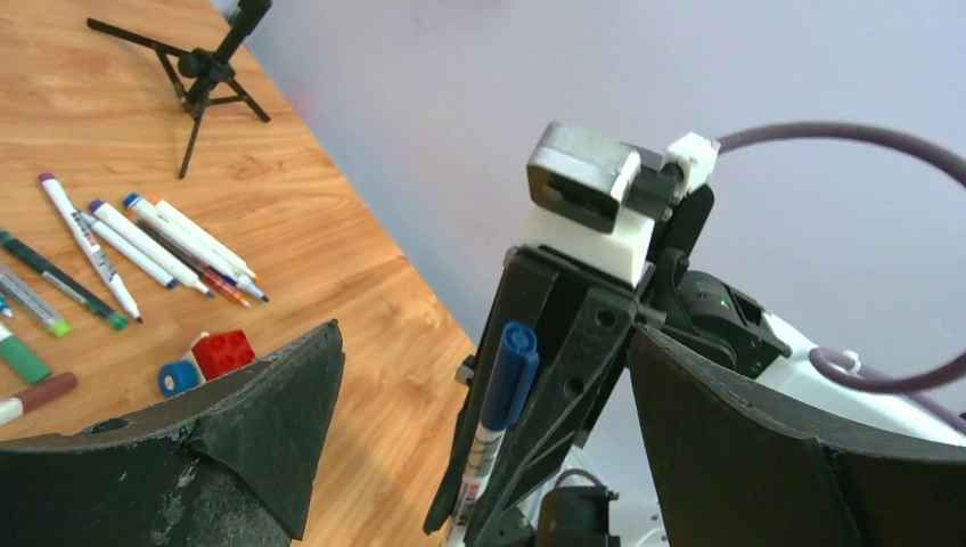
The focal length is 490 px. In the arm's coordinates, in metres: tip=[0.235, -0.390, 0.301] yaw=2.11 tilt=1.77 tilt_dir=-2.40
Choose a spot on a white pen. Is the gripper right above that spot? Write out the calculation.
White pen: at (68, 211)
Going straight down, the gripper lands: below the image
Error right in the image: about -0.168 m
Error up in the image: about 0.211 m
Image right, in the arm's axes = (cos(yaw), sin(yaw)) = (cos(2.11), sin(2.11)) = (-0.513, 0.858)
Image up, in the arm's axes = (-sin(yaw), cos(yaw)) = (-0.858, -0.513)
Move = error right * image right + error up * image up = -0.168 * (-0.513, 0.858) + 0.211 * (-0.858, -0.513) = (-0.095, -0.252) m
Goal = tip + move = (0.235, -0.390) + (-0.095, -0.252) = (0.140, -0.642) m
Distance to move = sqrt((-0.095)^2 + (-0.252)^2) = 0.269 m
Lined up (within 0.02 m)? 0.269 >= 0.02, so no
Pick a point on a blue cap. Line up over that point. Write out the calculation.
Blue cap: at (517, 359)
Going straight down, the gripper lands: below the image
Error right in the image: about 0.012 m
Error up in the image: about -0.001 m
Image right, in the arm's axes = (cos(yaw), sin(yaw)) = (cos(2.11), sin(2.11)) = (-0.513, 0.858)
Image up, in the arm's axes = (-sin(yaw), cos(yaw)) = (-0.858, -0.513)
Move = error right * image right + error up * image up = 0.012 * (-0.513, 0.858) + (-0.001) * (-0.858, -0.513) = (-0.005, 0.011) m
Goal = tip + move = (0.235, -0.390) + (-0.005, 0.011) = (0.230, -0.379) m
Distance to move = sqrt((-0.005)^2 + 0.011^2) = 0.012 m
Lined up to begin with (within 0.02 m)? 0.012 < 0.02, so yes
